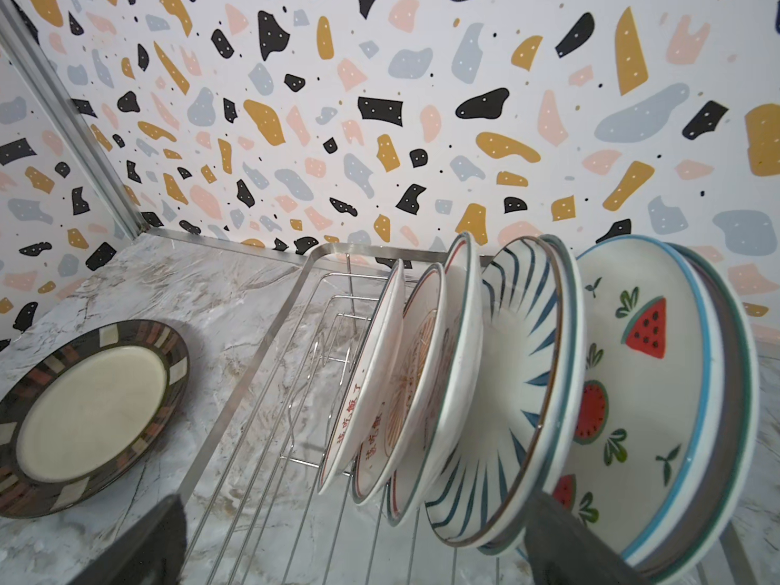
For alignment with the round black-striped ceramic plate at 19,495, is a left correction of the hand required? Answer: yes
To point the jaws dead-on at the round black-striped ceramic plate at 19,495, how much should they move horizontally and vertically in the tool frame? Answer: left 32.4 centimetres, then down 20.9 centimetres
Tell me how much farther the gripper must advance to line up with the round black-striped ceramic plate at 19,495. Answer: 16.2 centimetres
